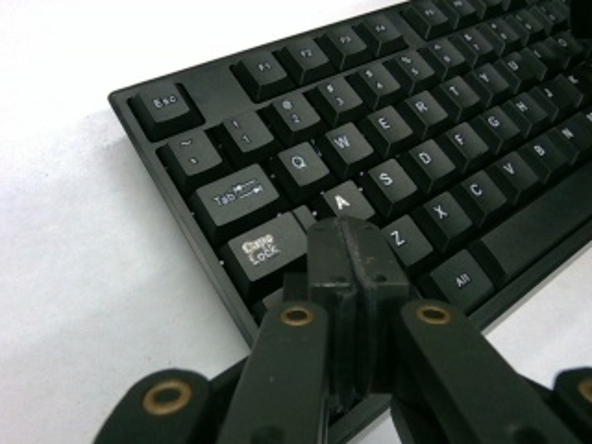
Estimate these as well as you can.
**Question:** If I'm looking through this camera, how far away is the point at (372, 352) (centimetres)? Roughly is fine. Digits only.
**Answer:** 7

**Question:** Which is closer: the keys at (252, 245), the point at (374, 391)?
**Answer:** point at (374, 391)

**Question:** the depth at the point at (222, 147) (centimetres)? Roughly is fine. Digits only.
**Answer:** 13

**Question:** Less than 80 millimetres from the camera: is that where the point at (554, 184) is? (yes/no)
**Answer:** No.

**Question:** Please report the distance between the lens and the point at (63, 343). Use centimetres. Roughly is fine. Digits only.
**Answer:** 11

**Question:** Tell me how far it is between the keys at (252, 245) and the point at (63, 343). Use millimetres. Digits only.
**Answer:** 60

